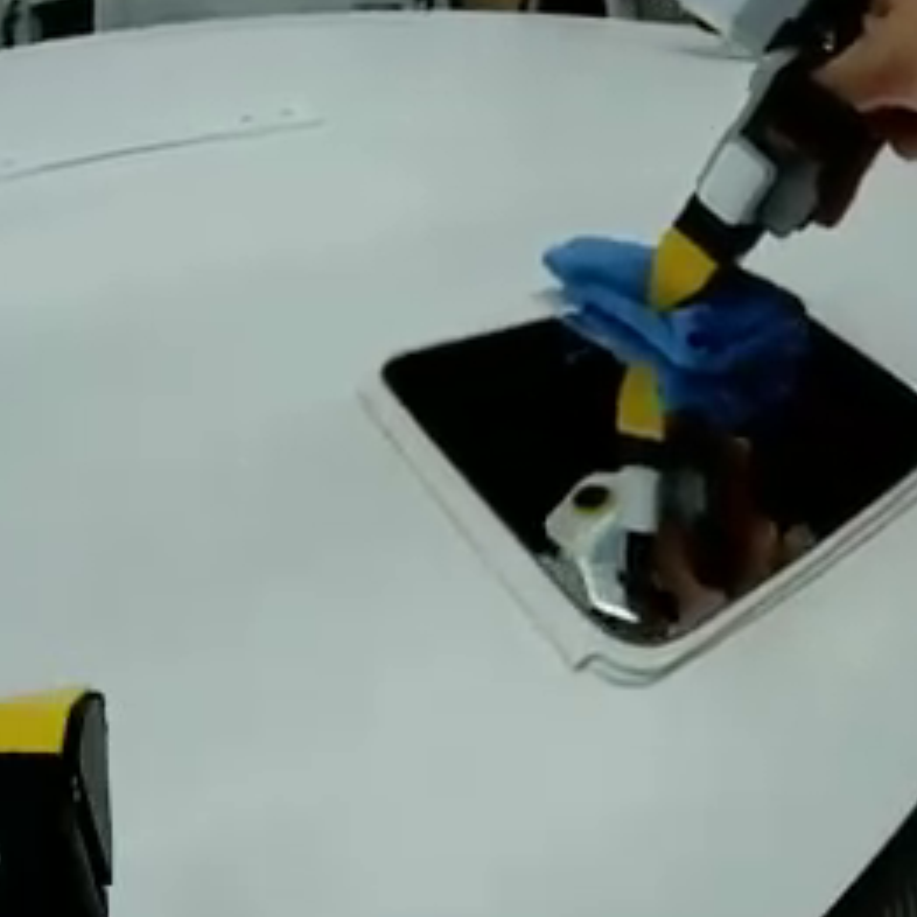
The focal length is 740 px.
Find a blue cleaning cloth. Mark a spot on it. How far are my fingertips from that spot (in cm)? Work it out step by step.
Where the fingertips would meet: pixel (502, 684), depth ≈ 12.4 cm
Blue cleaning cloth: pixel (726, 355), depth ≈ 30.9 cm
Forward = object depth - fingertip depth = 30.9 - 12.4 = 18.5 cm
Right of the fingertips ≈ 9.2 cm
Down from the fingertips ≈ -6.9 cm
Straight-line distance = √(forward² + right² + down²) = √(18.5² + 9.2² + (-6.9)²) = 21.8 cm
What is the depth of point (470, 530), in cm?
24.0
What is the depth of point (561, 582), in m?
0.223
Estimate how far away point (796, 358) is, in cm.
33.0
